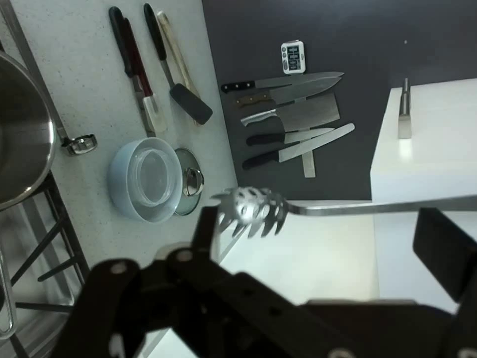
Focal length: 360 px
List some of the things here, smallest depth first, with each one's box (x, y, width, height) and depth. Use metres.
1. kitchen knife: [108, 6, 26, 72]; 0.739 m
2. clear plastic bowl: [128, 148, 51, 59]; 0.764 m
3. black spatula: [144, 3, 69, 122]; 0.948 m
4. white digital timer: [281, 40, 25, 35]; 1.031 m
5. kitchen knife: [221, 72, 123, 21]; 1.060 m
6. kitchen knife: [241, 93, 99, 39]; 1.063 m
7. kitchen knife: [236, 77, 105, 30]; 1.077 m
8. kitchen knife: [246, 128, 87, 18]; 1.103 m
9. kitchen knife: [242, 123, 113, 47]; 1.135 m

